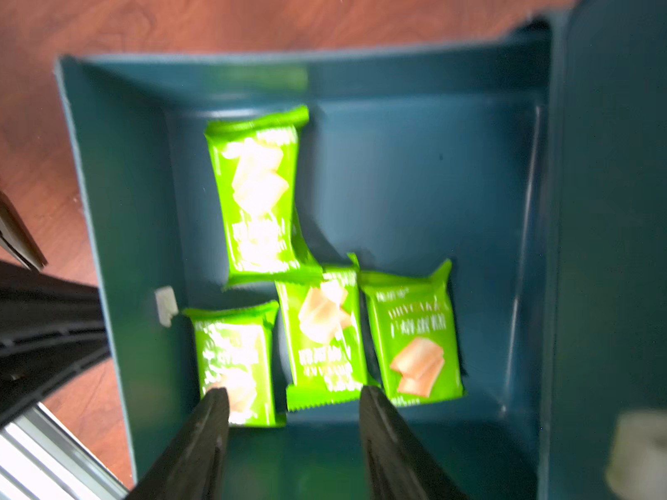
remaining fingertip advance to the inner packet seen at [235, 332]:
70 millimeters.
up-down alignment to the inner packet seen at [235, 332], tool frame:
33 millimeters down.
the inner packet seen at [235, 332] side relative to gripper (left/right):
Left.
